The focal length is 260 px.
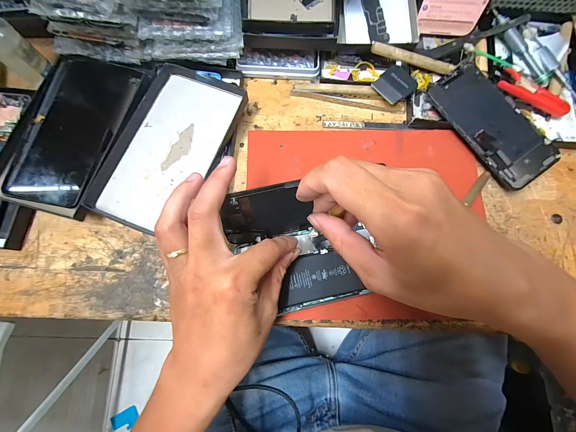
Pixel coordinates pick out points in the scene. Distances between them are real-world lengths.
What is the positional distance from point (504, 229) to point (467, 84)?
0.166 metres

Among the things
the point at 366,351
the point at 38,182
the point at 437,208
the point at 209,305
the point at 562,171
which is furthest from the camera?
the point at 366,351

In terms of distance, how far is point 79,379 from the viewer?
0.831 metres

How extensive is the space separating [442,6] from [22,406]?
4.527 feet

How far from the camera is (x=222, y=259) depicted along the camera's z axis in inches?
7.51

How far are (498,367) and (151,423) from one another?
426 millimetres

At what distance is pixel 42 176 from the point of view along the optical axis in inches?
9.93

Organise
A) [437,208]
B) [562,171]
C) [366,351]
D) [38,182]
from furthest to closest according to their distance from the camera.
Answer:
1. [366,351]
2. [562,171]
3. [38,182]
4. [437,208]

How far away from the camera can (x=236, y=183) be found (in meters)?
0.290

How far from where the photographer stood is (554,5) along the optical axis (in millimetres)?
323

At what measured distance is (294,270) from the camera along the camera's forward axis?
25.8 centimetres

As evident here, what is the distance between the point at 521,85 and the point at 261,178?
1.033ft

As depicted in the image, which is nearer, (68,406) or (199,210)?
(199,210)

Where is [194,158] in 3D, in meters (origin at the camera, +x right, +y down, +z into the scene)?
(-0.098, -0.060, 0.274)

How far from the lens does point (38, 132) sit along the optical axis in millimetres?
266

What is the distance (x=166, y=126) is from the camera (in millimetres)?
283

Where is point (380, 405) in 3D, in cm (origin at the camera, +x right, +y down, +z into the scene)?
(13.1, 26.8, 37.2)

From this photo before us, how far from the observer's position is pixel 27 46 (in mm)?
269

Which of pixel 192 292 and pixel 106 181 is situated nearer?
pixel 192 292

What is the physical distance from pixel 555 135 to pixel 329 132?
0.261 metres

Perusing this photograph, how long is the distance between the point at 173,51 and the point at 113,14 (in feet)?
0.181

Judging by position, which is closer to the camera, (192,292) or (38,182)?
(192,292)

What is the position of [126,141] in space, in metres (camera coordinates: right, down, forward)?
(-0.168, -0.077, 0.273)
